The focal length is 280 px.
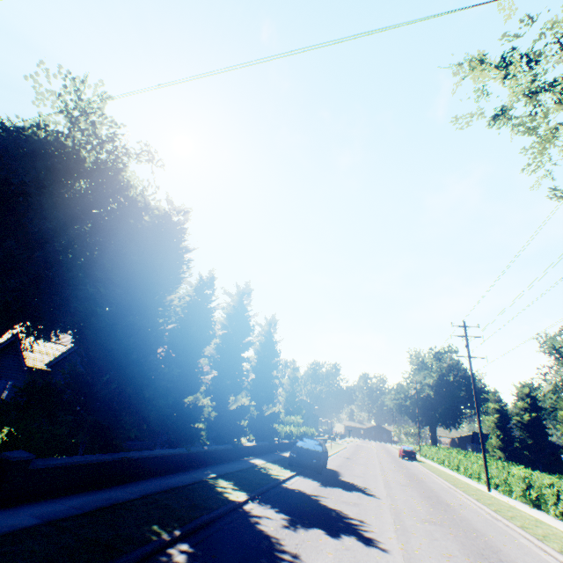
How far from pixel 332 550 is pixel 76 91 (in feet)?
54.9

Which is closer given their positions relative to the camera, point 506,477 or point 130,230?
point 130,230

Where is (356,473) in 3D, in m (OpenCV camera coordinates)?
(4.86, 12.43, 18.20)

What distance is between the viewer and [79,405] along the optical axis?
27.6 feet

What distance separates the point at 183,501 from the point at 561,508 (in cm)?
1706

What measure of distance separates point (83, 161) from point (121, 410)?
945cm

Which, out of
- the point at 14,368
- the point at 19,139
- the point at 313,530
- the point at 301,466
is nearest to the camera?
the point at 313,530

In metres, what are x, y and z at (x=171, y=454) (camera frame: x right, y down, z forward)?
(-4.13, 6.47, 10.54)

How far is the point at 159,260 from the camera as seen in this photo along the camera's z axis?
10.6 meters

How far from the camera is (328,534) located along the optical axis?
7176 mm

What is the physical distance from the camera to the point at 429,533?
8.49 meters

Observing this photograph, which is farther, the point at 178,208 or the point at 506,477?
the point at 506,477

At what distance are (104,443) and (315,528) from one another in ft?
21.9

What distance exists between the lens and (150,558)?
16.0ft

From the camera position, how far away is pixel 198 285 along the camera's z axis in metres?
15.0

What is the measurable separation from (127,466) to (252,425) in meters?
13.7

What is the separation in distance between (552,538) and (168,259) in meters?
17.2

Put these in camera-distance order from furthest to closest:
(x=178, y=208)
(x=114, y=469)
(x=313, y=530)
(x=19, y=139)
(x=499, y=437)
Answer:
1. (x=499, y=437)
2. (x=178, y=208)
3. (x=19, y=139)
4. (x=114, y=469)
5. (x=313, y=530)

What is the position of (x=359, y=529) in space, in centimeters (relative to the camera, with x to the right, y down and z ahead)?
(219, 697, 792)

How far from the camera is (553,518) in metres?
13.2

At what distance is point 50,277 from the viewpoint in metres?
11.6

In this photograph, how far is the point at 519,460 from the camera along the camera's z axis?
42.9m

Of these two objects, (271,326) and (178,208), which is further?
(271,326)
